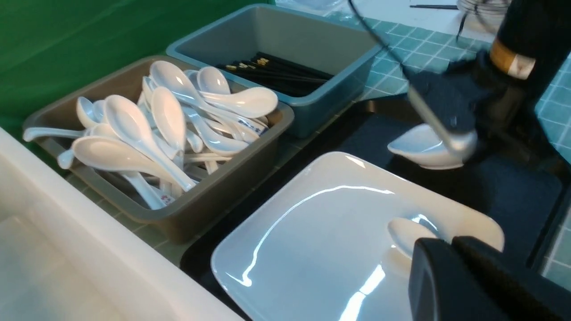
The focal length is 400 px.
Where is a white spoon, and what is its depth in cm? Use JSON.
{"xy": [408, 231], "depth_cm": 43.6}
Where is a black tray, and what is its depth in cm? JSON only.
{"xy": [513, 196], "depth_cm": 47.3}
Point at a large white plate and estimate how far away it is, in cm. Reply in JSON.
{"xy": [321, 241], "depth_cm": 44.3}
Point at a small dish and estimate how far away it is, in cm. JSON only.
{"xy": [417, 149], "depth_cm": 47.5}
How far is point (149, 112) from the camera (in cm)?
50.3
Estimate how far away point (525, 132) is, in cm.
38.0
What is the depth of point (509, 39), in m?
0.341
